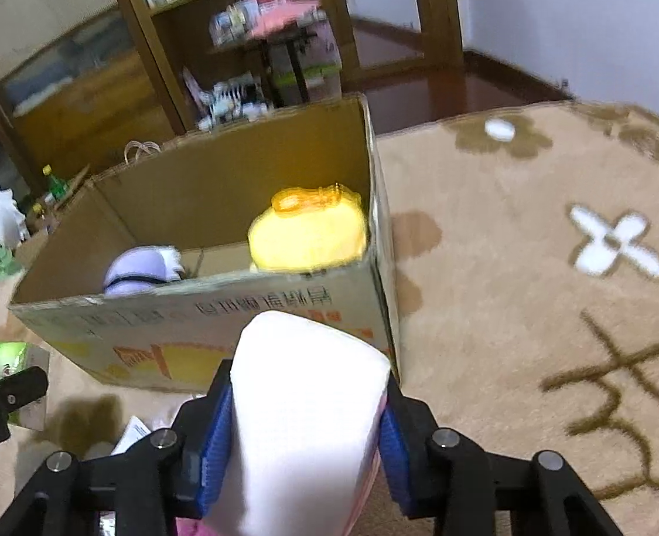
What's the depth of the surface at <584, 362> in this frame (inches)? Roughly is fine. About 7 inches
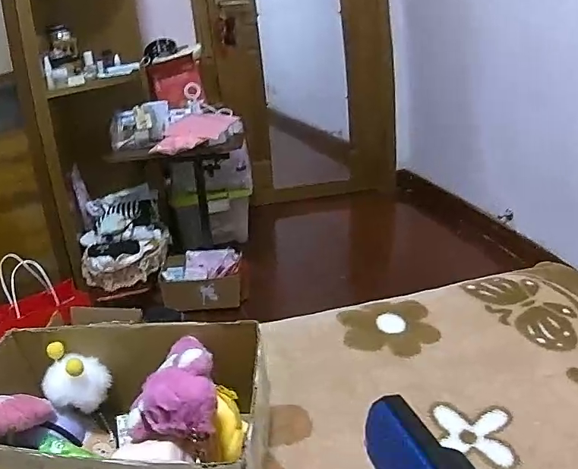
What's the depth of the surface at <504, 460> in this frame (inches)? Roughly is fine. About 13 inches
